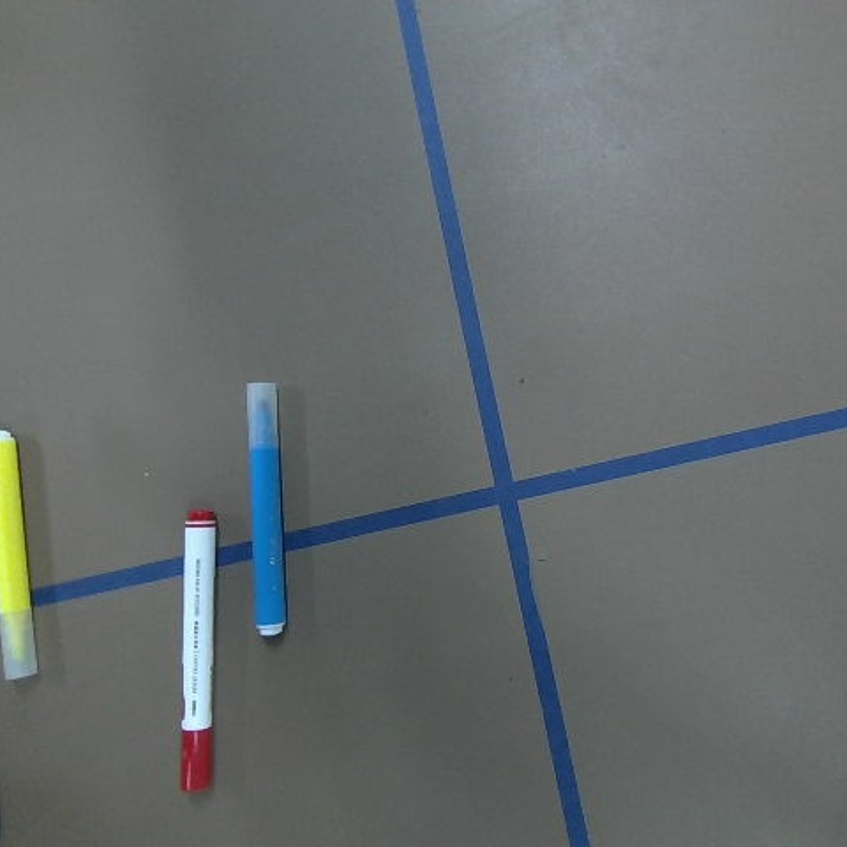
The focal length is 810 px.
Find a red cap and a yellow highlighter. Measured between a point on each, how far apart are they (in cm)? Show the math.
Red cap: at (196, 754), depth ≈ 41.8 cm
Yellow highlighter: at (0, 449), depth ≈ 43.9 cm
Gap in the image plane ≈ 19.4 cm
Depth gap = 43.9 - 41.8 = 2.1 cm
Straight-line distance = sqrt(gap in the image plane^2 + depth gap^2) = sqrt(19.4^2 + 2.1^2) = 19.5 cm
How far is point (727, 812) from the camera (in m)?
0.41
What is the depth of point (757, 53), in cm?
44.0
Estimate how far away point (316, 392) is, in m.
0.44
